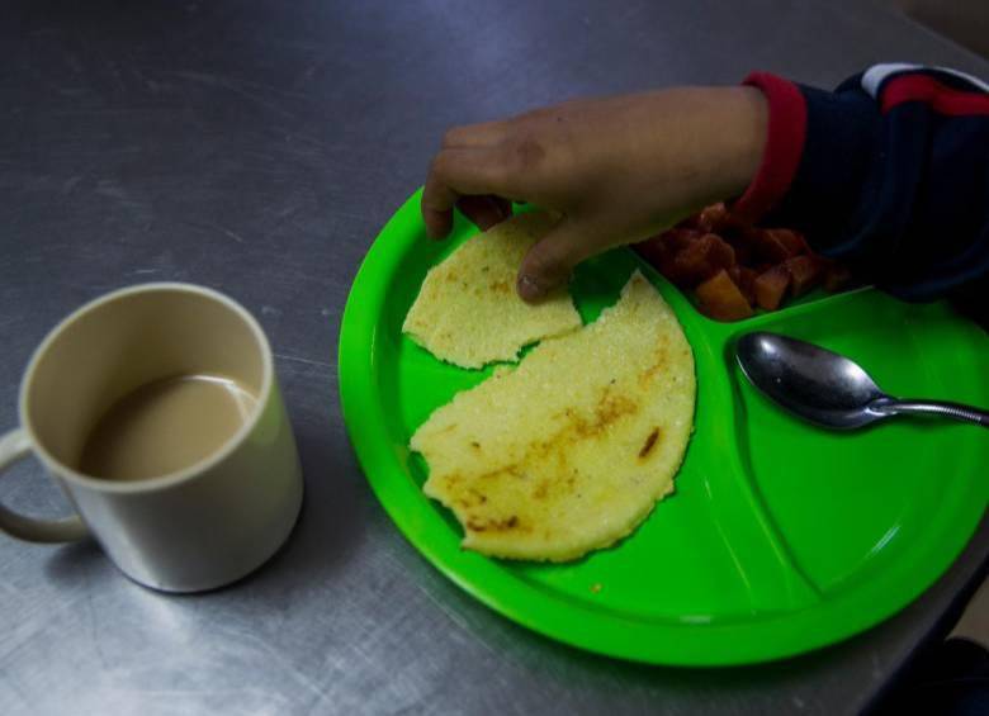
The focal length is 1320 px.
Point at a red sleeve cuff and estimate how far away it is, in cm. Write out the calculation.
Pixel: (775, 147)
Opposite edges: (757, 221), (788, 80)
Size in pixels = sqrt((788 - 757)^2 + (221 - 80)^2) = 144 px
Physical size ≈ 4.8 cm
Depth = focal length * physical size / size in pixels = 1320 * 4.8 / 144 = 44.0 cm
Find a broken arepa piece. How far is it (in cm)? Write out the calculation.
Pixel: (568, 436)
Opposite edges: (462, 522), (685, 340)
Size in pixels = sqrt((685 - 462)^2 + (522 - 340)^2) = 288 px
Physical size ≈ 9.6 cm
Depth = focal length * physical size / size in pixels = 1320 * 9.6 / 288 = 44.0 cm
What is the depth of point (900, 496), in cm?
44.3
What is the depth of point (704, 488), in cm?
44.1
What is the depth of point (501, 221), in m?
0.482
